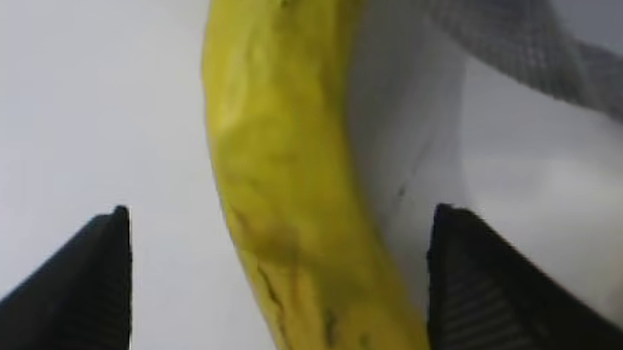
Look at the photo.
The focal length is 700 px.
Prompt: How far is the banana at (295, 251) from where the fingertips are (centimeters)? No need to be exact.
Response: 2cm

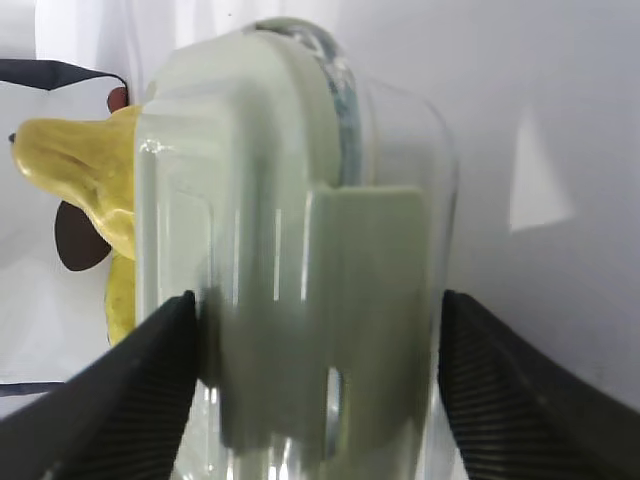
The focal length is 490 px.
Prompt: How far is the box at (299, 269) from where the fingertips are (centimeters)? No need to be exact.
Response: 4cm

